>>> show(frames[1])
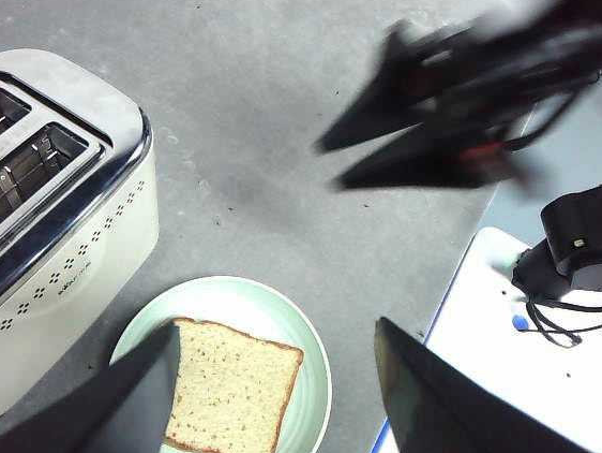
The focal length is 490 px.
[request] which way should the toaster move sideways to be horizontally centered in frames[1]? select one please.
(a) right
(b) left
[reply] (a) right
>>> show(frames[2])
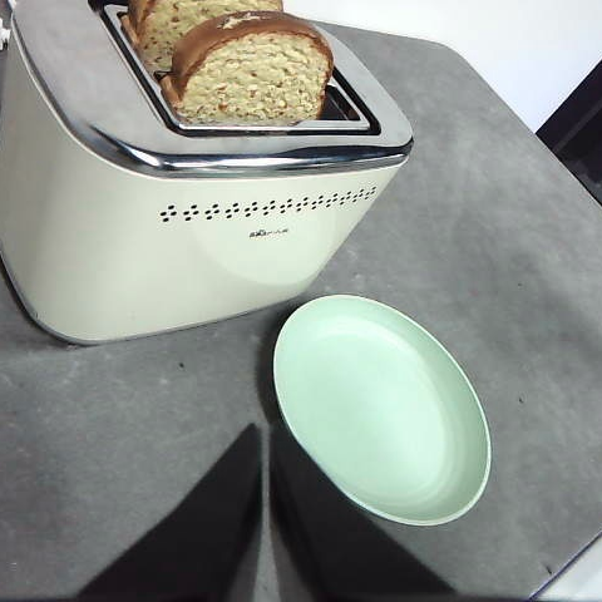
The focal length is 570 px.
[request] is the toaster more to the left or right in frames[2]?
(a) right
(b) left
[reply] (b) left
